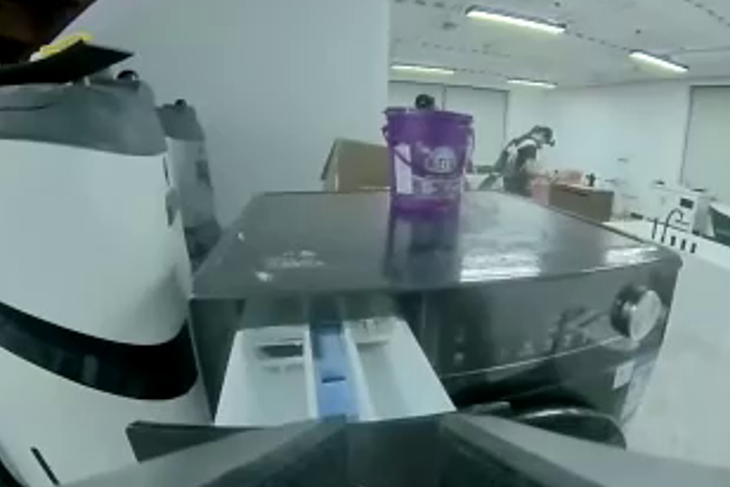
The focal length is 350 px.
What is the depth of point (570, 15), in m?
3.511
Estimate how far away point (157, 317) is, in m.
0.489
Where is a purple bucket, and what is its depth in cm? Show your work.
Position in the image: (431, 143)
Edges: (390, 161), (468, 161)
Apparent size = 468 - 390 = 78 px
Real size ~ 14.3 cm
Distance = focal length * real size / apparent size = 350 * 14.3 / 78 = 64.2 cm
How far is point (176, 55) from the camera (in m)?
1.330
